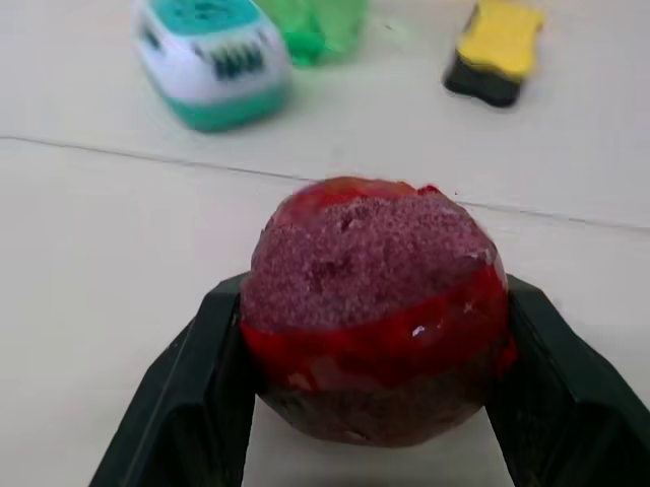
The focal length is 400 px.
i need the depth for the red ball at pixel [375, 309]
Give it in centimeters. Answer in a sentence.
Relative to the camera, the red ball at pixel [375, 309] sits at a depth of 6 centimeters.

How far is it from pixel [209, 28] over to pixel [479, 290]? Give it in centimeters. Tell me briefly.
distance from pixel [209, 28] to pixel [479, 290] is roughly 15 centimeters

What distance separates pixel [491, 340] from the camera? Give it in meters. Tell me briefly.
Pixel [491, 340] sits 0.07 meters from the camera.

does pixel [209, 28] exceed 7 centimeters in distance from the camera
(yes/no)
yes

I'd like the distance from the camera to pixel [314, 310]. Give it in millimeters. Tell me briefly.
The depth of pixel [314, 310] is 64 millimeters.

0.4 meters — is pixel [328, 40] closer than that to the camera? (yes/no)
yes

